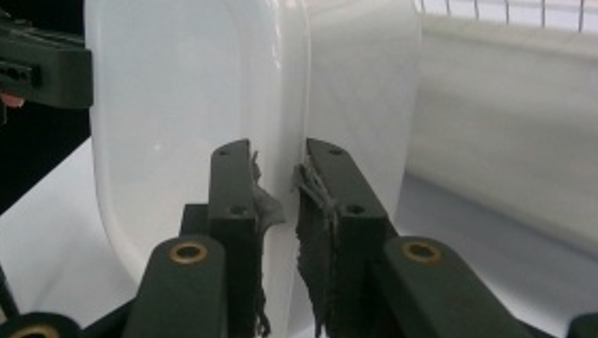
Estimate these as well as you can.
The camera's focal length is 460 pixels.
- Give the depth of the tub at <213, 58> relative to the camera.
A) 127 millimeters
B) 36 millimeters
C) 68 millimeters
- A) 127 millimeters
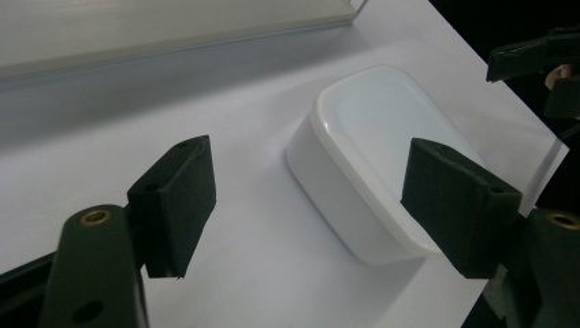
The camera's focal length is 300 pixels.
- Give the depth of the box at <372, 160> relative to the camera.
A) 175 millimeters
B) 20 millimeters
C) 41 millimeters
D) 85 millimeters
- A) 175 millimeters
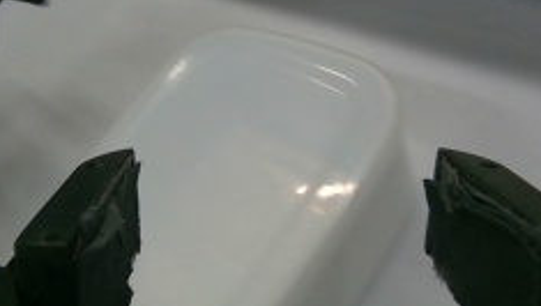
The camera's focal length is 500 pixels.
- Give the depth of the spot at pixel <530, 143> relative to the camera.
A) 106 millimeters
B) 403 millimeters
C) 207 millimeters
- C) 207 millimeters
